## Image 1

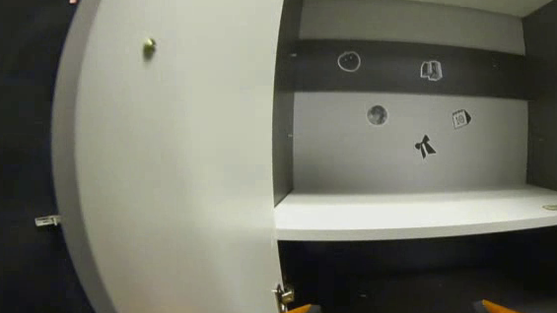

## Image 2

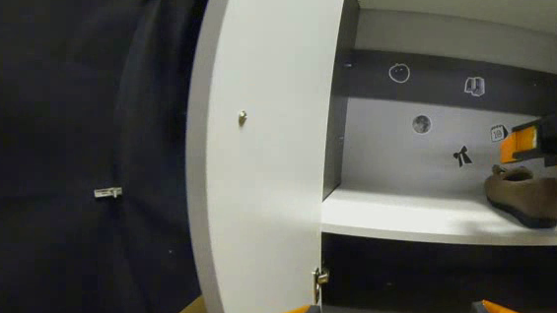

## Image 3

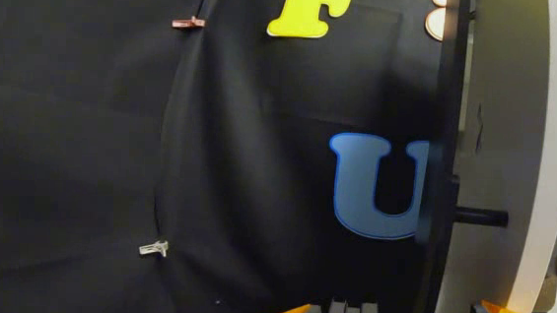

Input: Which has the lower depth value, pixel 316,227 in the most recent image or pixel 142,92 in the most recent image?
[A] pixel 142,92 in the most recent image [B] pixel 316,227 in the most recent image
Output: A
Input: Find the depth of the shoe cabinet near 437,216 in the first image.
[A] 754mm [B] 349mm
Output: B
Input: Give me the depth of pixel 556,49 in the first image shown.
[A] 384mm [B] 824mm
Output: A
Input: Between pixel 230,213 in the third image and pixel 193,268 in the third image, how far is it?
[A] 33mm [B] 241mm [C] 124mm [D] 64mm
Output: B
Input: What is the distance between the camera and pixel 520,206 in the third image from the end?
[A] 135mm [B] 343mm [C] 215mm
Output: B
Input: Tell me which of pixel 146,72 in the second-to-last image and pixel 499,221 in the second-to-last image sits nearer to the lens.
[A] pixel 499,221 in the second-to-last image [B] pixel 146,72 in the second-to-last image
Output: A
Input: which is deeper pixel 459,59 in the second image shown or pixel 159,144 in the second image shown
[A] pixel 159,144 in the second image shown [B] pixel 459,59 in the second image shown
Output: A
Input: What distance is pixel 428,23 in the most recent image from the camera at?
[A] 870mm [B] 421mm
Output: A
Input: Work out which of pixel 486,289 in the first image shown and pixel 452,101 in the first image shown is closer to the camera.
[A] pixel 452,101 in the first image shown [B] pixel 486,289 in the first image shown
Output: B
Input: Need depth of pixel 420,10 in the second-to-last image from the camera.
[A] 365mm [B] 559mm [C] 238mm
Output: B
